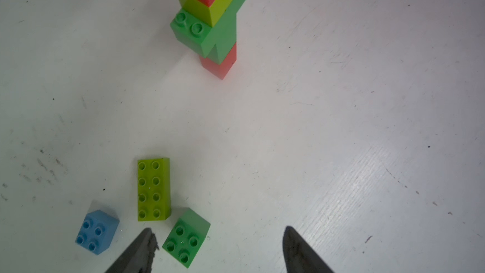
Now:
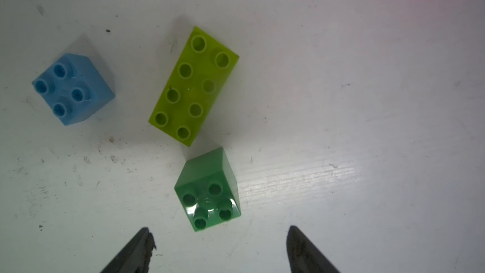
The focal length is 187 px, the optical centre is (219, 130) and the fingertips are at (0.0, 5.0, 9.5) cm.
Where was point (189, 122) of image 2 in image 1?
[156, 206]
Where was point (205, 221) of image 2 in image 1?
[187, 258]
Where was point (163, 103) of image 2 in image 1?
[139, 205]
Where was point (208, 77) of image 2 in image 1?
[153, 176]
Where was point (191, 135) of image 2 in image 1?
[161, 212]
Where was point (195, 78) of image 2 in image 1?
[148, 182]
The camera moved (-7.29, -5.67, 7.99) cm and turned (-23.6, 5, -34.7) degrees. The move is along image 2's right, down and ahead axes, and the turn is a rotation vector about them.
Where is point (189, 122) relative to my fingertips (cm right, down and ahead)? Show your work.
Match in image 1: (156, 206)
Lens distortion: small
Without the rotation = (156, 206) rotated by (23.6, -5, 34.7) degrees = (131, 77)
Disparity in x = 131 - 189 = -58 px
Pixels from centre = 131 - 219 = -88 px
Depth = (focal length · move right - pixels from centre · move ahead) / disparity = (187 · (-7.29) - (-88) · 7.99) / (-58) = (-1363.23 - (-703.12)) / (-58) = -660.11 / (-58) = 11.4 cm
Right of the camera = (x - centre x) · depth / focal length = (189 - 219) · 11.4 / 187 = -1.8 cm
Down from the camera = (y - centre y) · depth / focal length = (122 - 130) · 11.4 / 187 = -0.5 cm
From the fingertips = (right, down, depth) - fingertips = (-1.8, -0.5, 11.4) - (0.0, 5.0, 9.5) = (-1.8, -5.5, 1.9) cm
Between the fingers? no
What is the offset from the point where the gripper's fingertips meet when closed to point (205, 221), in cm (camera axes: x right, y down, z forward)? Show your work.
Match in image 1: (187, 258)
Lens distortion: small
Without the rotation = (187, 258) rotated by (23.6, -5, 34.7) degrees = (137, 133)
Disparity in y = 133 - 221 = -88 px
Pixels from centre = 133 - 130 = 3 px
Depth = (focal length · move down - pixels from centre · move ahead) / disparity = (187 · (-5.67) - 3 · 7.99) / (-88) = (-1060.29 - 23.97) / (-88) = -1084.26 / (-88) = 12.3 cm
Right of the camera ≈ -0.9 cm
Down from the camera ≈ 5.6 cm
From the fingertips = (right, down, depth) - fingertips = (-0.9, 5.6, 12.3) - (0.0, 5.0, 9.5) = (-0.9, 0.6, 2.8) cm
Between the fingers? no
